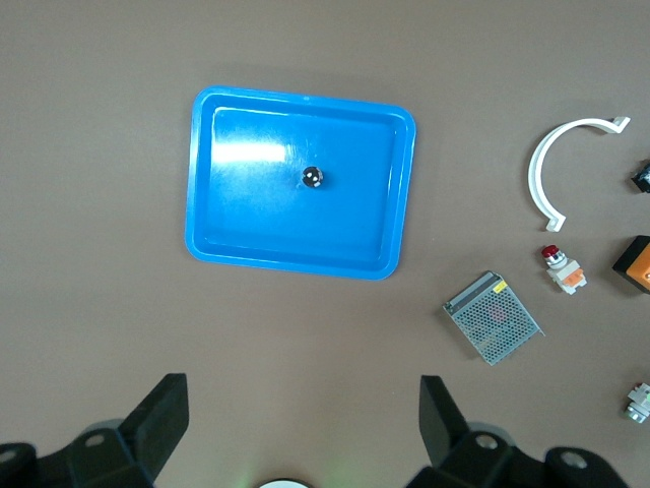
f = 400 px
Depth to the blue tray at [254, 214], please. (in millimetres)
approx. 631 mm

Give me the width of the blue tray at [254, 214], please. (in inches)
approx. 13.1 in

